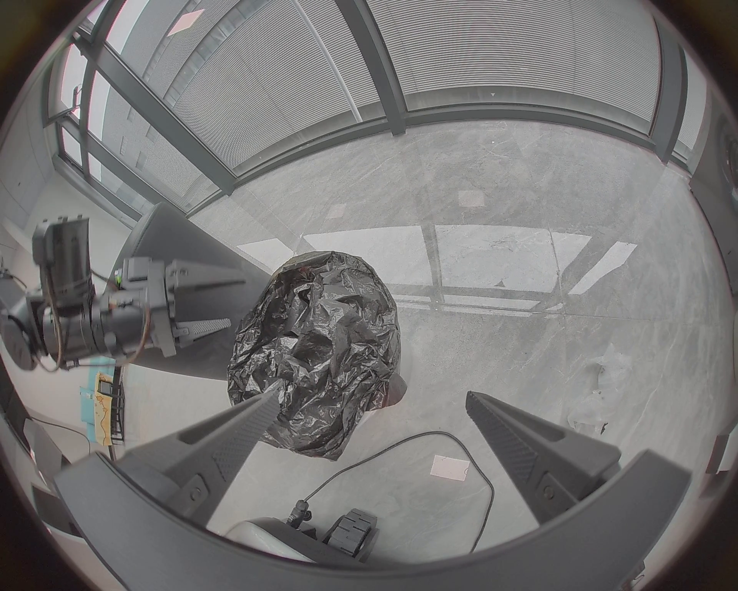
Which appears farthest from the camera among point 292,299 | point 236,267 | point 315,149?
point 315,149

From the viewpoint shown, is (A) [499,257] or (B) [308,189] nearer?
(A) [499,257]

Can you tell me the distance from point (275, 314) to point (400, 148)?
0.846 metres

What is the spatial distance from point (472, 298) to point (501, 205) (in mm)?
292

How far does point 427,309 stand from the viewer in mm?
444

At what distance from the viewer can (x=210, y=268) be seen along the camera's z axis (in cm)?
30.4

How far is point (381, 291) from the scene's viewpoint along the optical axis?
0.706 feet

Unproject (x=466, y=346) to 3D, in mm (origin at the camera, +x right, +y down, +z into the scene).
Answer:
(205, 106, 384)

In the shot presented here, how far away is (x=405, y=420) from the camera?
0.370 m

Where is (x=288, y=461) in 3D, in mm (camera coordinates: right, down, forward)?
(-214, 438, 413)

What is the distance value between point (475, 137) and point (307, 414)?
986 mm

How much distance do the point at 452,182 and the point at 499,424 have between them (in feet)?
2.205

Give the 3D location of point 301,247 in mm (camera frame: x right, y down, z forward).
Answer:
(-247, -177, 698)

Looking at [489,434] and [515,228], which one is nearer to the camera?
[489,434]

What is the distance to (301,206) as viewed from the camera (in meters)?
0.816

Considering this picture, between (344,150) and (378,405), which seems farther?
(344,150)

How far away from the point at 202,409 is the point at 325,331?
2.970ft

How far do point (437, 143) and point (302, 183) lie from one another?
2.178ft

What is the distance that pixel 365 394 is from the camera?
17.5 cm

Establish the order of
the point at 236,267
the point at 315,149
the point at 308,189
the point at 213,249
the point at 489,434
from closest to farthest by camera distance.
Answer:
1. the point at 489,434
2. the point at 213,249
3. the point at 236,267
4. the point at 308,189
5. the point at 315,149

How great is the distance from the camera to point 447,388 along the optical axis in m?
0.368

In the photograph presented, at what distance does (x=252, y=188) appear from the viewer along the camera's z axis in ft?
3.947

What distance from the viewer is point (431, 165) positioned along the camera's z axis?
614 mm
